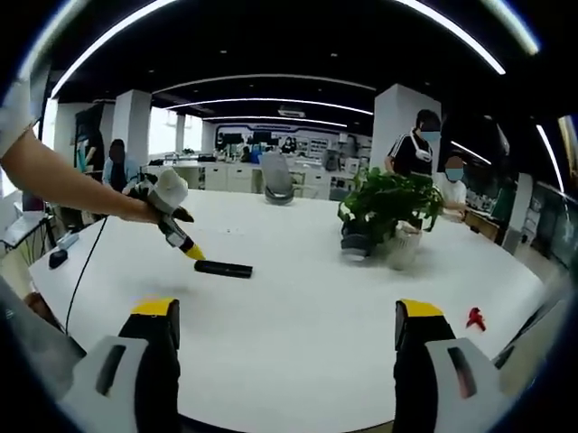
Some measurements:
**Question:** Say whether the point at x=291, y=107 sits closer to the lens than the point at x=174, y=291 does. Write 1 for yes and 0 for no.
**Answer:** 0

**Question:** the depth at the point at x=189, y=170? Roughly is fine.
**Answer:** ~3.2 m

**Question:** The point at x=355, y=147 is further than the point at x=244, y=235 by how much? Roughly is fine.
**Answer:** ~4.5 m

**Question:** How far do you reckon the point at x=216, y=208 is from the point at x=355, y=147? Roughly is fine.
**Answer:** ~5.3 m

